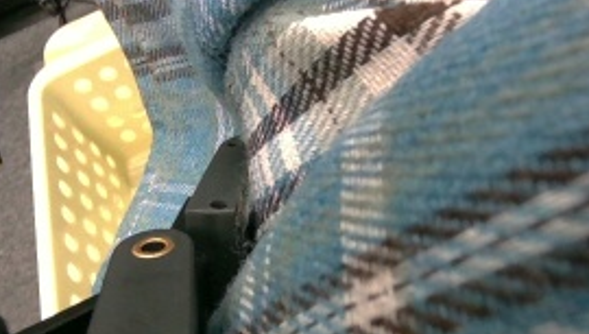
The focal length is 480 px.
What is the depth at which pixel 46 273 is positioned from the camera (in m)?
0.197

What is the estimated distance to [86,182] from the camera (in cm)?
25.7

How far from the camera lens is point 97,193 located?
26.2 cm

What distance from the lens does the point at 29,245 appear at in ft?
3.606

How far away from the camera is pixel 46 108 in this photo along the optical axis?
0.253 m

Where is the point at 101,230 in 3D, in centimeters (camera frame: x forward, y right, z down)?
(24.8, -9.9, 3.3)

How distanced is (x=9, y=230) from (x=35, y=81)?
3.411 ft

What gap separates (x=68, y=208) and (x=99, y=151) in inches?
2.60

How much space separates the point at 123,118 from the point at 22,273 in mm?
956

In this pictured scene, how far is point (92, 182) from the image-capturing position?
263mm

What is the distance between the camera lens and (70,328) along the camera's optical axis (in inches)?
3.13

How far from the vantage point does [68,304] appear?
19.8 cm

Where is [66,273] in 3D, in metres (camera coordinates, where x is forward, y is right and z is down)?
(0.205, -0.096, 0.045)

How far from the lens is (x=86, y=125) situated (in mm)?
280

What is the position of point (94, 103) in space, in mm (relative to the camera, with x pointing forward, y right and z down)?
(277, -114, -36)
